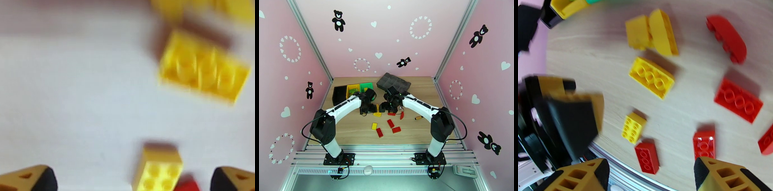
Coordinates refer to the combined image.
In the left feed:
Query: Sideways, where's the small yellow brick at (157, 173) compared to the fingertips, in cm?
Result: It's 1.8 cm to the right.
Query: distance from camera to the small yellow brick at (157, 173), in cm?
Result: I'd say 17.3 cm.
